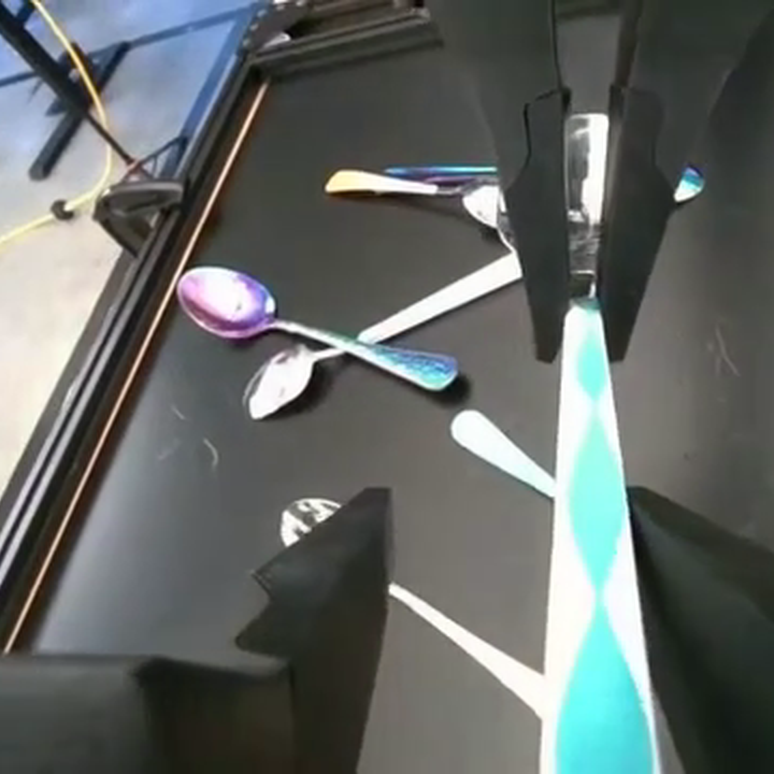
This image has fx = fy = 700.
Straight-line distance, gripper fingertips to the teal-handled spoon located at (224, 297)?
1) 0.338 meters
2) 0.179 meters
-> 1
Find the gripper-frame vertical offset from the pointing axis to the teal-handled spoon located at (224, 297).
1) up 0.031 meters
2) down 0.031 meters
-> 2
